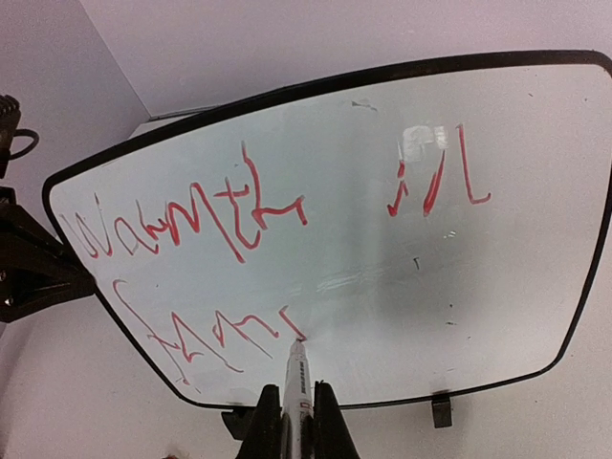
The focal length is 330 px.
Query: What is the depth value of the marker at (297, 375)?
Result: About 11.9 centimetres
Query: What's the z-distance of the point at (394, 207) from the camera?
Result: About 13.0 centimetres
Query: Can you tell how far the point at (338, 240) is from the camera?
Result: About 14.1 centimetres
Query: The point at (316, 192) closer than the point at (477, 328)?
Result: Yep
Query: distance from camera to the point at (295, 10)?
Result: About 43.0 centimetres
